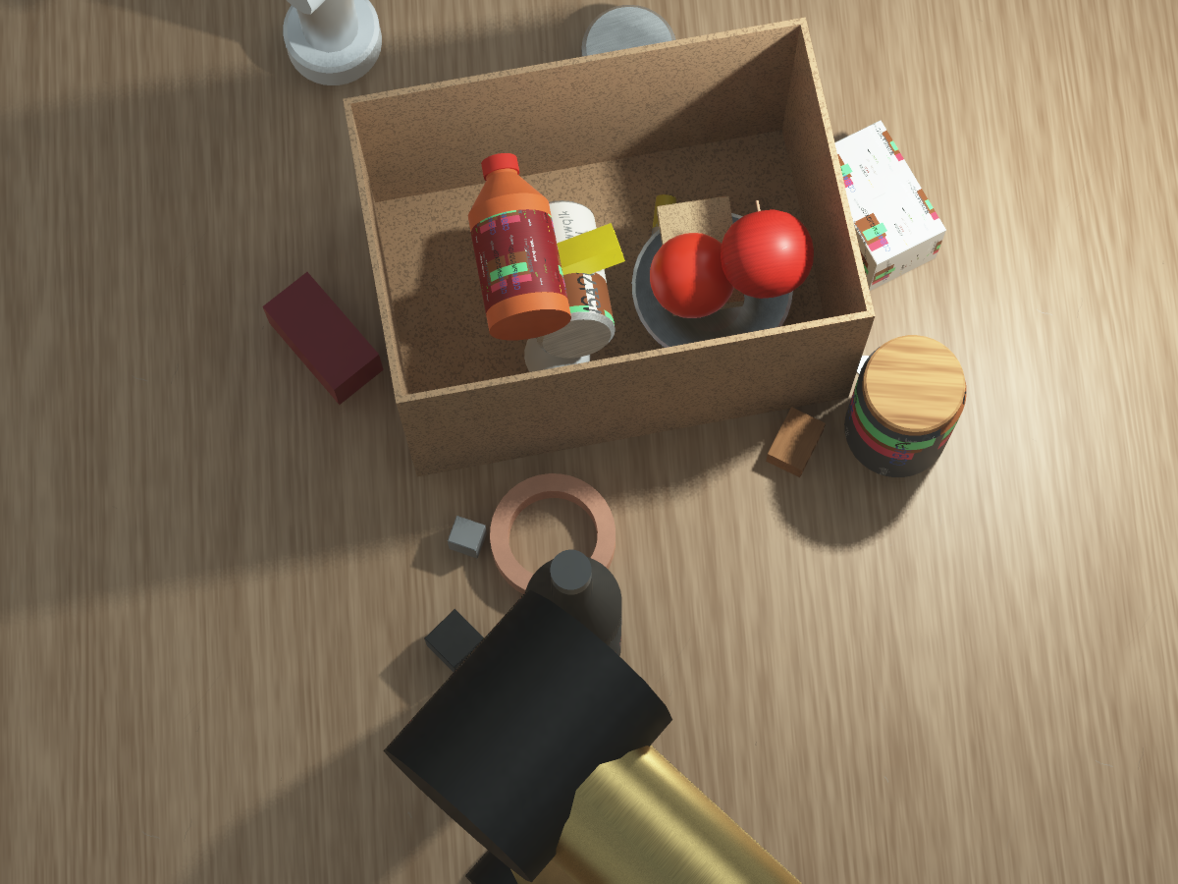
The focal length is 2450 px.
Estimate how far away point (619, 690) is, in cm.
129.7
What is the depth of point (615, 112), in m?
2.084
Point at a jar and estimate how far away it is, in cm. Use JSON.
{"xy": [905, 406], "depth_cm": 198.1}
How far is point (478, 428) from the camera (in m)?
2.006
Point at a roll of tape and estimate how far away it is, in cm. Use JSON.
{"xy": [544, 491], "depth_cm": 208.1}
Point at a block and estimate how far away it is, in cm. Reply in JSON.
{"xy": [323, 338], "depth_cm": 209.8}
